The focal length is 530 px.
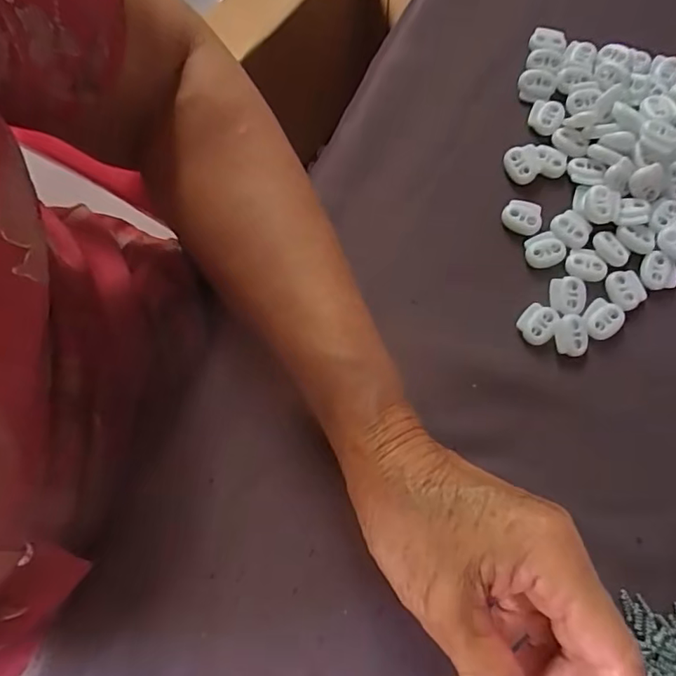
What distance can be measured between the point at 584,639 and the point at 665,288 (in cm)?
19.6

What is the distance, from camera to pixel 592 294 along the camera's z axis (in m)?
0.282

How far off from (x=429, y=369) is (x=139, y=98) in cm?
19.0

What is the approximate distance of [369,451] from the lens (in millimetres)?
212

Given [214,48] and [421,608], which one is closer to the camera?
[421,608]

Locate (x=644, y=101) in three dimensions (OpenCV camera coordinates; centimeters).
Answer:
(18.1, -13.9, 30.6)

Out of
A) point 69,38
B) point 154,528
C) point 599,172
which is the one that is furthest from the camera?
point 599,172

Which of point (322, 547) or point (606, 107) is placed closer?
point (322, 547)

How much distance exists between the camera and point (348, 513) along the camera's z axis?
260 millimetres

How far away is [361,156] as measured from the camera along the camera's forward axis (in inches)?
12.54

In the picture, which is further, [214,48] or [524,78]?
[524,78]

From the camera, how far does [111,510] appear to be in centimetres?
27.7

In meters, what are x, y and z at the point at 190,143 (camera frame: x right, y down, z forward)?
(-0.068, -0.091, 0.257)

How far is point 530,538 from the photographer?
7.11 inches

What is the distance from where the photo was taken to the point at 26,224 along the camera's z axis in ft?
0.651

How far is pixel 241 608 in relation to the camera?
0.254m

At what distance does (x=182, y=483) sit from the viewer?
276 millimetres

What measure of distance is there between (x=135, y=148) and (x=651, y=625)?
34.3 cm

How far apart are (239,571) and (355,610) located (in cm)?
5.9

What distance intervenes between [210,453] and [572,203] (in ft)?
0.799

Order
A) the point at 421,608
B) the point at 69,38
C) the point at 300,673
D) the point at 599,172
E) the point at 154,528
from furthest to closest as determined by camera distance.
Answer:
the point at 599,172 > the point at 154,528 > the point at 300,673 > the point at 69,38 > the point at 421,608

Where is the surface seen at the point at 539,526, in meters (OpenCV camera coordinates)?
(0.072, 0.067, 0.183)

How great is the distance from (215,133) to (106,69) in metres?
0.049
